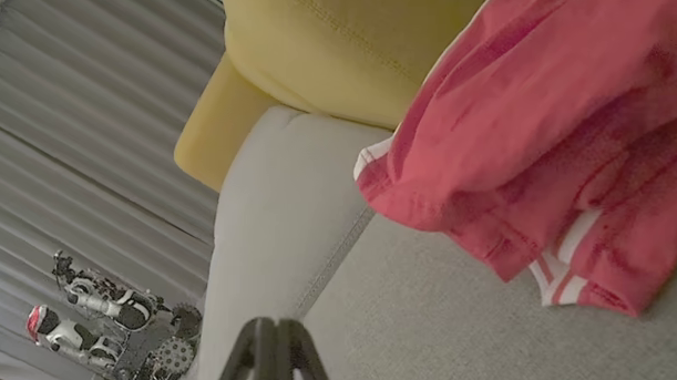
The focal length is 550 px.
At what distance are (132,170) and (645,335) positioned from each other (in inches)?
151.60

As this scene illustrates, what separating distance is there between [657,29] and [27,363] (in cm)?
457.9

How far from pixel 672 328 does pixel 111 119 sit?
3.871 meters

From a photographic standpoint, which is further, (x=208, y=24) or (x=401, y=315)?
(x=208, y=24)

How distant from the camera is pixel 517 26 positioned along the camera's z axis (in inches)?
10.72

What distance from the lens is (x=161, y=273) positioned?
384.9 cm

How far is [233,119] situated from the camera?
2.913m

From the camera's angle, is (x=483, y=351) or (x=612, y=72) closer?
(x=612, y=72)

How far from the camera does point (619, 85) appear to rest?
0.190 m

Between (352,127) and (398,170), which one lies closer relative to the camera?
(398,170)

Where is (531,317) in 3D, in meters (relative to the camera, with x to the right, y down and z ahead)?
(0.085, 0.056, 0.246)

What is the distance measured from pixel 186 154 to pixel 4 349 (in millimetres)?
2338

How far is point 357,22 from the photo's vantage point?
2.015 feet

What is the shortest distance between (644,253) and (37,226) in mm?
4131

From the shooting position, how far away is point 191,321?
320.0 cm

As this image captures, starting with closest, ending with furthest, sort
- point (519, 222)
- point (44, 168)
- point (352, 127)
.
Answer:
point (519, 222) → point (352, 127) → point (44, 168)

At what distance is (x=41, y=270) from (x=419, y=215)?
4130 millimetres

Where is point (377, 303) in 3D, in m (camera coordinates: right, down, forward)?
(0.027, 0.078, 0.376)

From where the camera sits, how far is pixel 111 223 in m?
3.751

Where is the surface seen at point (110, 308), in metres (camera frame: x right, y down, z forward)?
(-1.286, 0.655, 2.909)

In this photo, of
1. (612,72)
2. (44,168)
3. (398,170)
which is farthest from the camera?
(44,168)

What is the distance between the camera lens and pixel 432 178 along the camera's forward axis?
24.8cm

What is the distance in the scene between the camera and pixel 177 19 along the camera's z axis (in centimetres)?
364.6
